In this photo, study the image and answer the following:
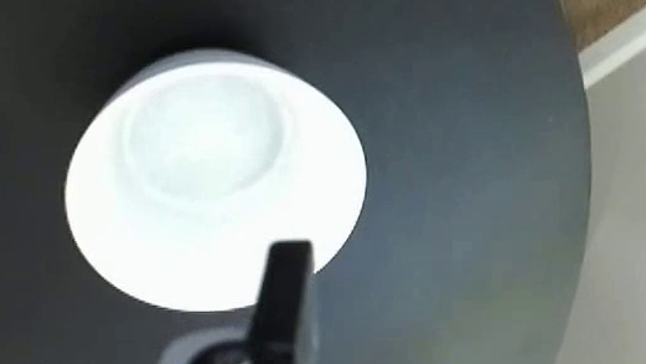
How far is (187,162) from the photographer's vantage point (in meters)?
0.59

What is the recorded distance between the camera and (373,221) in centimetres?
62.6

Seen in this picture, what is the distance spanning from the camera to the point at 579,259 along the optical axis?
678 mm

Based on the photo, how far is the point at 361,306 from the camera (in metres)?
0.66

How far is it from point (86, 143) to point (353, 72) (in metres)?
0.17

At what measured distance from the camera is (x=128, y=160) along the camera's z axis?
0.57 meters

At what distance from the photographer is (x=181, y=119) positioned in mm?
572

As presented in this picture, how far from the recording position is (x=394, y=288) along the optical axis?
65.9cm

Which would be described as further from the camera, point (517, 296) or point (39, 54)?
point (517, 296)

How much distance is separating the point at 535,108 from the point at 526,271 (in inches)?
5.36

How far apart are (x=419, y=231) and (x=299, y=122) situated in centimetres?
13.4

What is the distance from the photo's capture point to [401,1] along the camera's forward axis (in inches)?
21.65

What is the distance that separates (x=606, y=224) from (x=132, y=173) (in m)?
0.66

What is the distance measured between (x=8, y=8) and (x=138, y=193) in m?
0.14

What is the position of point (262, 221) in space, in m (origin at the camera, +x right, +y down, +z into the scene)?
(-0.039, 0.026, 0.608)

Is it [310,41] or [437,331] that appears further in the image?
[437,331]

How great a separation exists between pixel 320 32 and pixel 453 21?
3.25 inches

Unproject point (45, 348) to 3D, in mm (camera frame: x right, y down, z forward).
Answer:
(-187, 113, 635)

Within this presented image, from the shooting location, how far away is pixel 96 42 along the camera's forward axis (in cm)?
53.5

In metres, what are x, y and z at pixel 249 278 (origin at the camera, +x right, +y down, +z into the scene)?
(-0.046, 0.062, 0.587)
